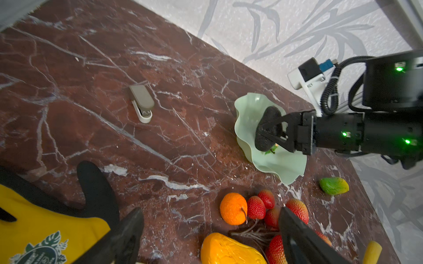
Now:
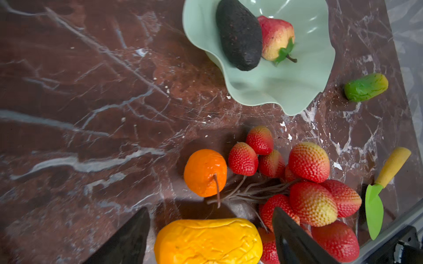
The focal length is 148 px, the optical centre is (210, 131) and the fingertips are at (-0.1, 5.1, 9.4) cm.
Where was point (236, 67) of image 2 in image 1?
[257, 149]
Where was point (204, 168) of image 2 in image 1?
[236, 201]
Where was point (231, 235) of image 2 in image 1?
[250, 254]
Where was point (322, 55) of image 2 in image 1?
[299, 157]
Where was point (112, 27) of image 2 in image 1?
[195, 120]
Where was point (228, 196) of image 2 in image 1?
[244, 232]
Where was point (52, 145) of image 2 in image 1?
[159, 168]
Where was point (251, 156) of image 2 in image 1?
[262, 204]
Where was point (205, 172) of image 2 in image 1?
[236, 204]
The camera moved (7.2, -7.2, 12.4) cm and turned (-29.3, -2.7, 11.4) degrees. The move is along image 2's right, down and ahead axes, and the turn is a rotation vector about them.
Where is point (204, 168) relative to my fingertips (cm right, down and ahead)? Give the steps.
Same point in image 1: (236, 201)
Lens distortion: small, but non-square pixels can throw off triangulation
Estimated depth ~ 15.3 cm
Right of the camera ~ -0.7 cm
Down from the camera ~ 3.6 cm
Offset = (right, down, depth) - fingertips = (-0.7, 3.6, 15.3) - (-0.1, 5.1, 9.4) = (-0.6, -1.5, 5.9) cm
Between the fingers? no
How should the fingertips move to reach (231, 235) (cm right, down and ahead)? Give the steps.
Same point in image 1: (250, 254)
Lens distortion: small
Without the rotation = (250, 254) rotated by (29.3, 2.7, -11.4) degrees = (261, 151)
Shift in y = 151 - 235 = -84 px
Pixels from centre = 151 - 131 = 20 px
Depth = (focal length * move down - pixels from centre * move ahead) / shift = (148 * (-7.2) - 20 * 12.4) / (-84) = (-1065.6 - 248) / (-84) = -1313.6 / (-84) = 15.6 cm
Right of the camera ~ 2.2 cm
Down from the camera ~ 10.2 cm
Offset = (right, down, depth) - fingertips = (2.2, 10.2, 15.6) - (-0.1, 5.1, 9.4) = (2.3, 5.1, 6.2) cm
Between the fingers? no
